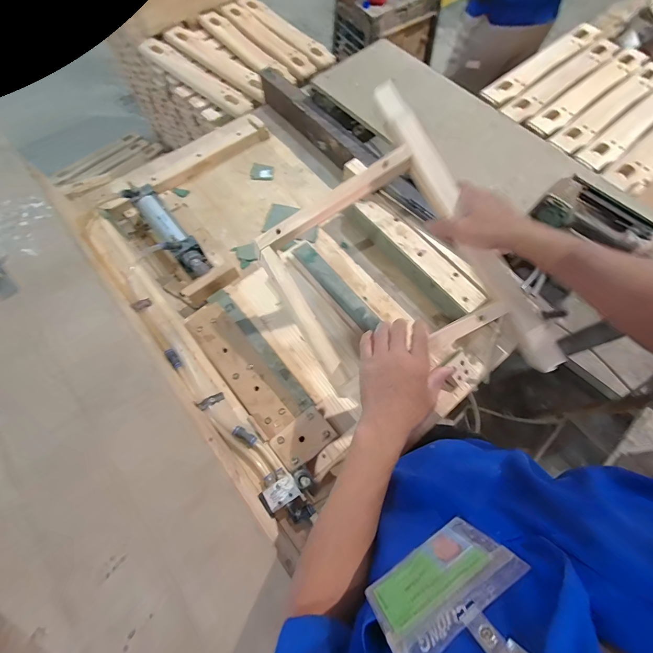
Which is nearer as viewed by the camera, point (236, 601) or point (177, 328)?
point (236, 601)

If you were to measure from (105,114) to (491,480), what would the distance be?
253.0 cm

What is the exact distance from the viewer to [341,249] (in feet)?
2.516

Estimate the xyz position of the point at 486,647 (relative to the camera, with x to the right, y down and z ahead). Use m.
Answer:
(0.088, 0.177, 0.170)

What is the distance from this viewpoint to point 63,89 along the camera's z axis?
5.537ft

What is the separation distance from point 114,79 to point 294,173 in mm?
1733

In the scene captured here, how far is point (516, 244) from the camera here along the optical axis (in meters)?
0.408

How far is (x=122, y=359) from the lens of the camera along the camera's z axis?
1.634ft

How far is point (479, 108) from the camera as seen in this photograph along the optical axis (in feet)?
2.484

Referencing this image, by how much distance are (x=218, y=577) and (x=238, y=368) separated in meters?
0.308

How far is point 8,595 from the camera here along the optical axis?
38.5 cm

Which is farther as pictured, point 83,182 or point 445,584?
point 83,182

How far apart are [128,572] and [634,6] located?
7.279ft

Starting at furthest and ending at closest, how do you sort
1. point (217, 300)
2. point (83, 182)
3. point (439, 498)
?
point (83, 182) → point (217, 300) → point (439, 498)

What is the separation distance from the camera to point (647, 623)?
0.487 ft

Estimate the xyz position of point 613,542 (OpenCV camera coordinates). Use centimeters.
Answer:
(17.5, 13.2, 18.9)

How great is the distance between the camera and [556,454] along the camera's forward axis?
4.441ft

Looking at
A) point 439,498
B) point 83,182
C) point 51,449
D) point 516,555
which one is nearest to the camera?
point 516,555

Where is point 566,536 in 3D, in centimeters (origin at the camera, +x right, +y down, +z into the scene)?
(16.0, 14.0, 20.6)

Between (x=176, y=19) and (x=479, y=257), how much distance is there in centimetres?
138.5

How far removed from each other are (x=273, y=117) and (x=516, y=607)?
1095 mm

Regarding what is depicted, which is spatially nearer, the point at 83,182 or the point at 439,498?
the point at 439,498

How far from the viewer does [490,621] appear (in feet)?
0.589
